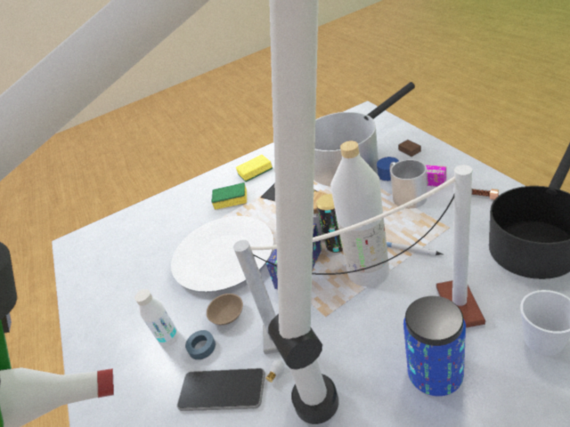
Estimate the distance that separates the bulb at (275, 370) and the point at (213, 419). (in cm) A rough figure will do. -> 13 cm.
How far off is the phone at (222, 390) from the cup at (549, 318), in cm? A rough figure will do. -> 58 cm.
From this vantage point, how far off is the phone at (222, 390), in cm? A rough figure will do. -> 82 cm.
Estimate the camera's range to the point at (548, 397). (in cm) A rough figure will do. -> 70 cm.
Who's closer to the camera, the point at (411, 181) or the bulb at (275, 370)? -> The bulb at (275, 370).
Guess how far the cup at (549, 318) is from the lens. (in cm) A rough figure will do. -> 77 cm.
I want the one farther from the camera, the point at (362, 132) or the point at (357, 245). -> The point at (362, 132).
